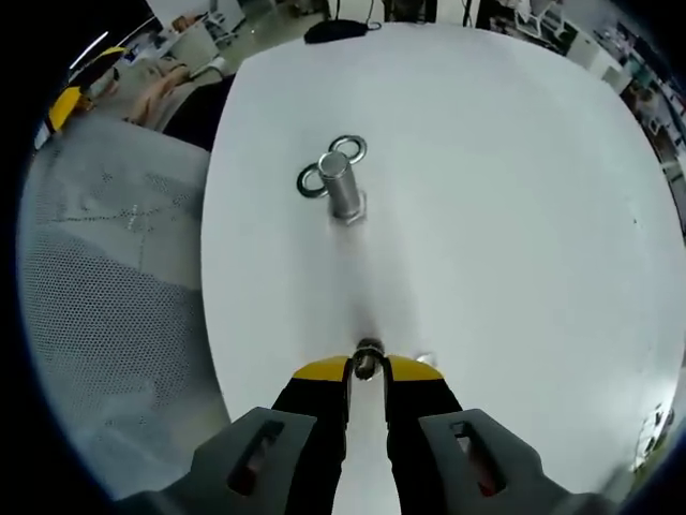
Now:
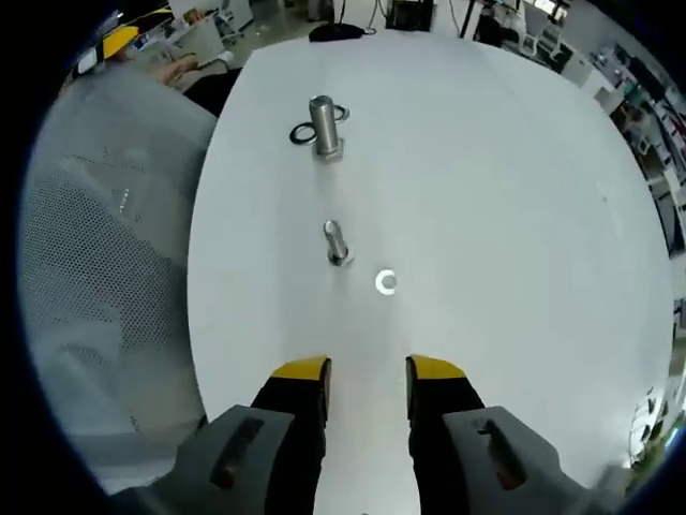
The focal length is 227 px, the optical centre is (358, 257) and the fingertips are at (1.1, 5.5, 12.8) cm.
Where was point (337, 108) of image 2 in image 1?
[351, 143]
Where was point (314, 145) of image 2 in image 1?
[329, 204]
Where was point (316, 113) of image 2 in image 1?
[332, 182]
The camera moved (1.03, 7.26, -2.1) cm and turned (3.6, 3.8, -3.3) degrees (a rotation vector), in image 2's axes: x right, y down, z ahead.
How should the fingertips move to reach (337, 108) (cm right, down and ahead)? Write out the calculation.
In image 1: (351, 143)
Lens distortion: too large to triangulate
Depth by eye ≈ 21.9 cm
Right of the camera ≈ -2.5 cm
Down from the camera ≈ -17.0 cm
From the fingertips = (right, down, depth) − fingertips = (-2.5, -17.0, 21.9) − (1.1, 5.5, 12.8) = (-3.6, -22.5, 9.1) cm
Between the fingers? no
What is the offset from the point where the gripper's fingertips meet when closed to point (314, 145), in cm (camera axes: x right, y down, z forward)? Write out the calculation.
In image 1: (329, 204)
Lens distortion: too large to triangulate
Depth by eye ≈ 20.5 cm
Right of the camera ≈ -4.4 cm
Down from the camera ≈ -11.2 cm
From the fingertips = (right, down, depth) − fingertips = (-4.4, -11.2, 20.5) − (1.1, 5.5, 12.8) = (-5.5, -16.7, 7.7) cm
Between the fingers? no
